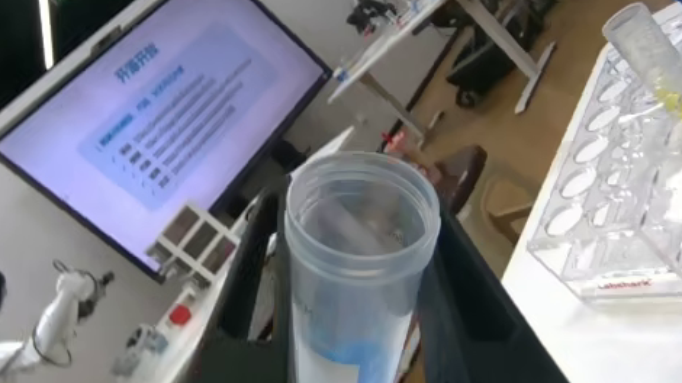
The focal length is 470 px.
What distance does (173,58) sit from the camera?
286.5 cm

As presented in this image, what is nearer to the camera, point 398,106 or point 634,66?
point 634,66

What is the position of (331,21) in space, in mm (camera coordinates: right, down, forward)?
(-83, -1360, 3818)

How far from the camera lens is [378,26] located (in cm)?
307.8

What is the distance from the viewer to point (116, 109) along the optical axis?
8.665ft

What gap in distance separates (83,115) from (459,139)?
7.084ft

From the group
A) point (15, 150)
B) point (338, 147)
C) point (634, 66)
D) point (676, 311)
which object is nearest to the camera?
point (676, 311)

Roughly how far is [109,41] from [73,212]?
104.2 centimetres

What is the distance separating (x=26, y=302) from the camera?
250.9cm

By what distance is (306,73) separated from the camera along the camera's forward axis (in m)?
3.314

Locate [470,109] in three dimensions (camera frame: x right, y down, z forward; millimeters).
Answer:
(807, -509, 3019)

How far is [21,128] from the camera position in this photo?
2396 mm

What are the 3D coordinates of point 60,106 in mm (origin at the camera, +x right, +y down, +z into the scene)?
(-1560, -472, 2513)

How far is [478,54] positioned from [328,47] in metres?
1.345

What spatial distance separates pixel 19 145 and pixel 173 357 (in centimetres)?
170.8

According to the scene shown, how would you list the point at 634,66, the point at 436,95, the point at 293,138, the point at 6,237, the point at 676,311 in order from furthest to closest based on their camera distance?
1. the point at 436,95
2. the point at 293,138
3. the point at 6,237
4. the point at 634,66
5. the point at 676,311

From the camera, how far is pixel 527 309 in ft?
1.334

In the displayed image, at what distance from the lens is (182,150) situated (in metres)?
2.764

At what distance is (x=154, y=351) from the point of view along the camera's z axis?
67.70 inches

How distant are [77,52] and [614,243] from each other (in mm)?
3204

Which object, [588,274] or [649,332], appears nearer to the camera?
[649,332]

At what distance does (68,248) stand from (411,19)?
2.337 meters
